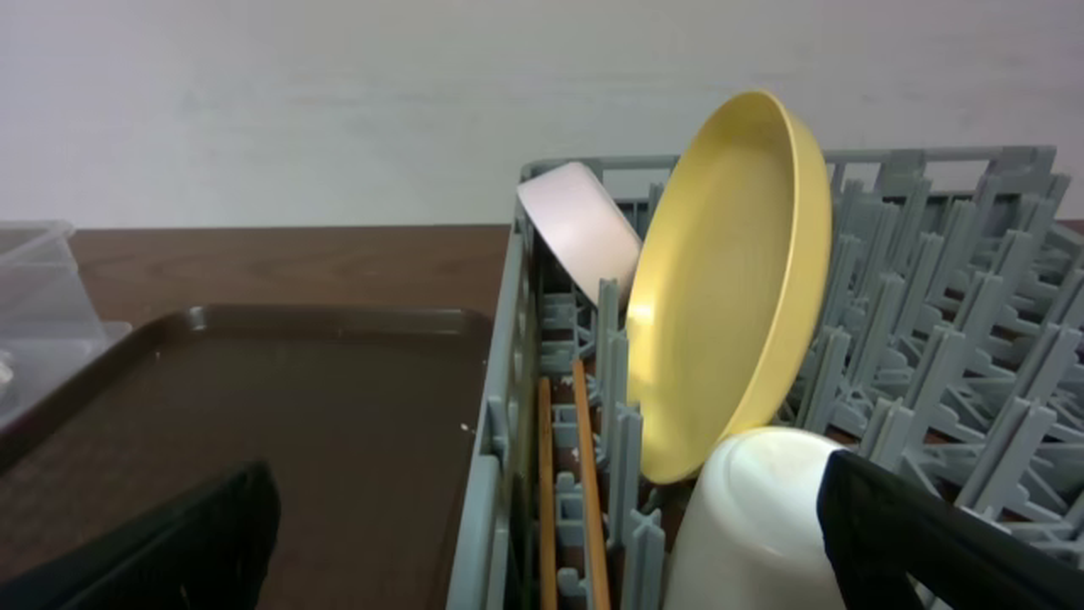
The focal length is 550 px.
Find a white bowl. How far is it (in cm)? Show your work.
Pixel: (585, 229)
Edges: (546, 174), (629, 291)
Apparent span = sqrt((629 - 546)**2 + (291 - 174)**2) = 143 px
Physical span ~ 9.6 cm
Depth = focal length * physical span / apparent span = 550 * 9.6 / 143 = 36.9 cm
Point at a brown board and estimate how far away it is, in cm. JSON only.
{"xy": [329, 390], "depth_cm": 37.9}
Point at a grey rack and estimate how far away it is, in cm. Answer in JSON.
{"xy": [942, 373], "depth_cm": 26.9}
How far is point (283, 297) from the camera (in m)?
0.494
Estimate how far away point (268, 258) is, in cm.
56.7
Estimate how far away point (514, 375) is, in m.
0.254
